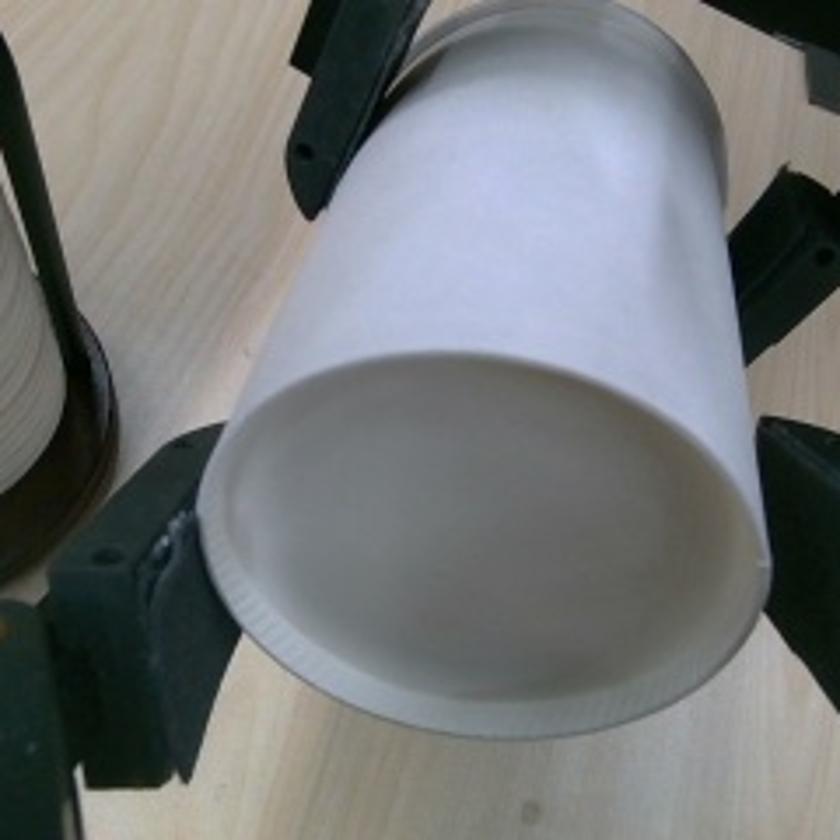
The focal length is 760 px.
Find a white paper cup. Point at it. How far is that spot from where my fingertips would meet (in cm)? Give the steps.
Where the fingertips would meet: pixel (495, 470), depth: about 11.4 cm
White paper cup: pixel (477, 498), depth: about 7.1 cm
Ahead = object depth - fingertip depth = 7.1 - 11.4 = -4.3 cm
Right of the fingertips: about -0.5 cm
Down from the fingertips: about 0.0 cm
Total distance = sqrt(ahead^2 + right^2 + down^2) = sqrt((-4.3)^2 + (-0.5)^2 + 0.0^2) = 4.3 cm
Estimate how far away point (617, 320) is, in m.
0.066
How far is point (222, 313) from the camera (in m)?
0.250
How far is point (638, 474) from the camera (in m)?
0.067
